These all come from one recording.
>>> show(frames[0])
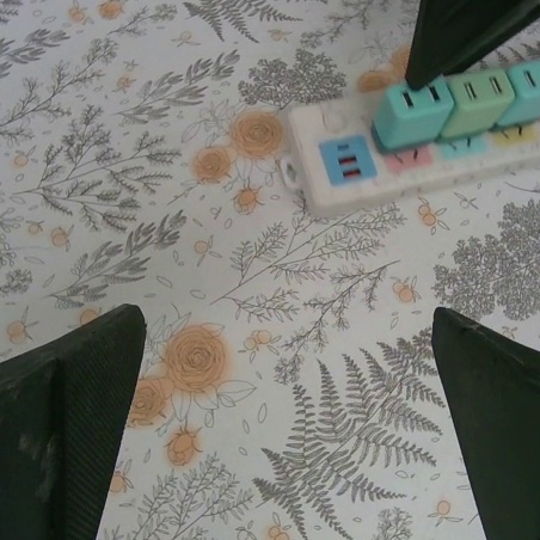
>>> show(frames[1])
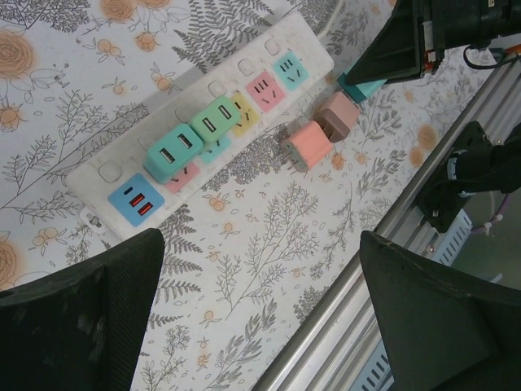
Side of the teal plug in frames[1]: left.
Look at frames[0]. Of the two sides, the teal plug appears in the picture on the right.
